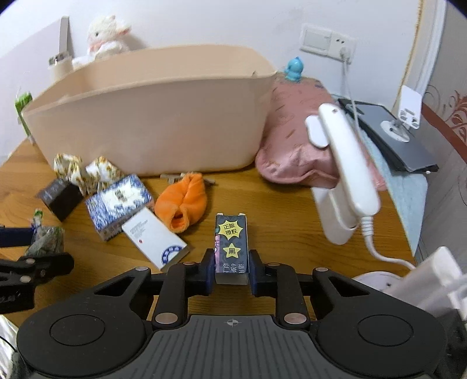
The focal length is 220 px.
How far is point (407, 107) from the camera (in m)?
0.38
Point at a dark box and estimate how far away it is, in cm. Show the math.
Location: (231, 246)
Edge pixels: (214, 248), (248, 248)
Size in the image = 248 - 214 = 34 px
True size ≈ 2.0 cm
Distance from the camera = focal length · true size / size in the image = 220 · 2.0 / 34 = 12.9 cm
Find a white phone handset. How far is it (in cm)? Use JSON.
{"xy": [354, 199], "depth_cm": 15.4}
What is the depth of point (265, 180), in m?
0.25
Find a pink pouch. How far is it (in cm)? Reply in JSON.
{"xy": [287, 158], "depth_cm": 20.8}
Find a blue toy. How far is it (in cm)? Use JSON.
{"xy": [294, 68], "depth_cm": 48.6}
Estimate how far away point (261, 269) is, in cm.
10.2
